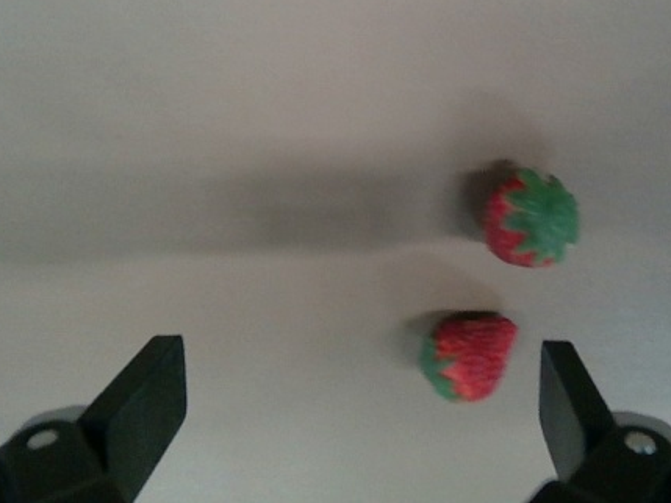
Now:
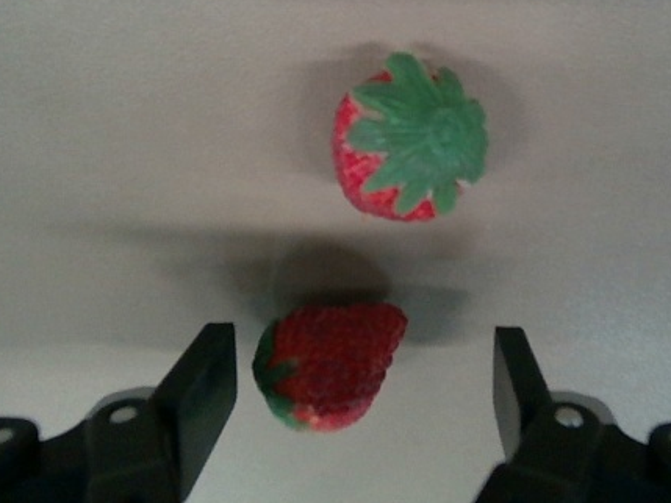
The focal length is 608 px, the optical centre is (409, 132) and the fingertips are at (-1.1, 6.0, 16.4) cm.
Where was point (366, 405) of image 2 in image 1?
[496, 384]
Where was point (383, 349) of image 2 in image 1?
[510, 349]
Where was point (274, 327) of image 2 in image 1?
[435, 335]
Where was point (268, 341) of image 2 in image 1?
[432, 346]
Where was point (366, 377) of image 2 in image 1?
[503, 367]
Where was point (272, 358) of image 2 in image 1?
[439, 354]
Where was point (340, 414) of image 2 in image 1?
[481, 391]
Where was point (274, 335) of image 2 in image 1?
[436, 339]
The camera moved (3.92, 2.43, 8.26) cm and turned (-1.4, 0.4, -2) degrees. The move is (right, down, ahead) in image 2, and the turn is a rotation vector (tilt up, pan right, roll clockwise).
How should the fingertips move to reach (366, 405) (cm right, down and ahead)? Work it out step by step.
Same point in image 1: (496, 384)
Lens distortion: small
Without the rotation = (496, 384) rotated by (1.4, -0.4, 2) degrees = (482, 369)
Shift in x = 482 - 366 = 116 px
Pixels from centre = 482 - 409 = 73 px
Depth = (focal length * move right - pixels from centre * move ahead) / shift = (608 * 3.92 - 73 * 8.26) / 116 = (2383.36 - 602.98) / 116 = 1780.38 / 116 = 15.3 cm
Right of the camera = (x - centre x) * depth / focal length = (366 - 409) * 15.3 / 608 = -1.1 cm
Down from the camera = (y - centre y) * depth / focal length = (405 - 132) * 15.3 / 608 = 6.9 cm
From the fingertips = (right, down, depth) - fingertips = (-1.1, 6.9, 15.3) - (-1.1, 6.0, 16.4) = (0.0, 0.9, -1.1) cm
Between the fingers? yes
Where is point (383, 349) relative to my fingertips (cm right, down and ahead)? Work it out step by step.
Same point in image 1: (510, 349)
Lens distortion: small
Without the rotation = (510, 349) rotated by (1.4, -0.4, 2) degrees = (498, 335)
Shift in x = 498 - 383 = 115 px
Pixels from centre = 498 - 409 = 89 px
Depth = (focal length * move right - pixels from centre * move ahead) / shift = (608 * 3.92 - 89 * 8.26) / 115 = (2383.36 - 735.14) / 115 = 1648.22 / 115 = 14.3 cm
Right of the camera = (x - centre x) * depth / focal length = (383 - 409) * 14.3 / 608 = -0.6 cm
Down from the camera = (y - centre y) * depth / focal length = (349 - 132) * 14.3 / 608 = 5.1 cm
From the fingertips = (right, down, depth) - fingertips = (-0.6, 5.1, 14.3) - (-1.1, 6.0, 16.4) = (0.5, -0.9, -2.1) cm
Between the fingers? maybe
